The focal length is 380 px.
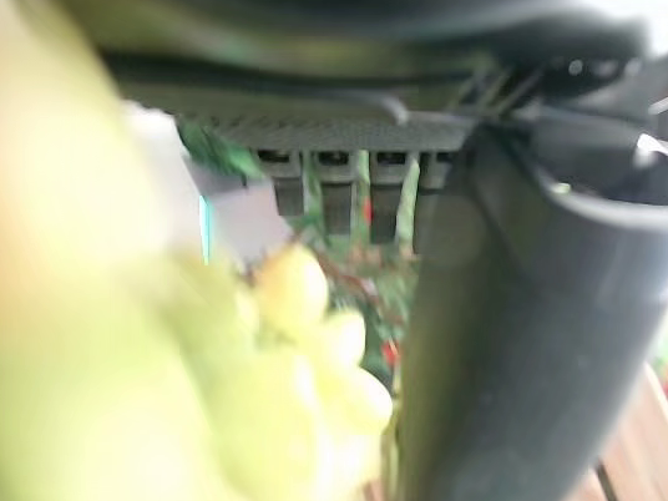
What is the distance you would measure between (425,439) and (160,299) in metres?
0.054

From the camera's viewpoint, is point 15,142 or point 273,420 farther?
point 273,420

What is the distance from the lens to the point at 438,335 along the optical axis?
0.061 meters

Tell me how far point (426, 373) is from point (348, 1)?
56 millimetres

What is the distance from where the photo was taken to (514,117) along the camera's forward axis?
0.053 meters

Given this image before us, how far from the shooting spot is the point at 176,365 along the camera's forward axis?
2.54 inches

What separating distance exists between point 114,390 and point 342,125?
5.4cm

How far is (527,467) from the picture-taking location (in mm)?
60

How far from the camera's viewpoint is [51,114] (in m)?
0.049

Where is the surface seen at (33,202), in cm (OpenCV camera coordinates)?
(-3.8, -0.6, 5.0)

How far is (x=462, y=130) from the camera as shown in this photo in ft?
0.199

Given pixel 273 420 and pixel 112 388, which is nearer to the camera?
pixel 112 388

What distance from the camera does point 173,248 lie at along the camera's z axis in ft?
0.219

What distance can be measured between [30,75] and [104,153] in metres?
0.011

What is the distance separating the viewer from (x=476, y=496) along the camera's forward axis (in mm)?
67

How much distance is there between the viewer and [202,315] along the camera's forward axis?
0.239 ft

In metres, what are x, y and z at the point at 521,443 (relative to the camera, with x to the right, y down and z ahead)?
(0.031, 0.031, 0.058)

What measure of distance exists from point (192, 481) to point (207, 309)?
29 mm

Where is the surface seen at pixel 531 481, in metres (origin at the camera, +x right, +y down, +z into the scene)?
(0.035, 0.041, 0.062)

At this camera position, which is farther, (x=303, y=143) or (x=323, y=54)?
(x=303, y=143)

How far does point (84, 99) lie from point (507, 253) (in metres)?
0.059
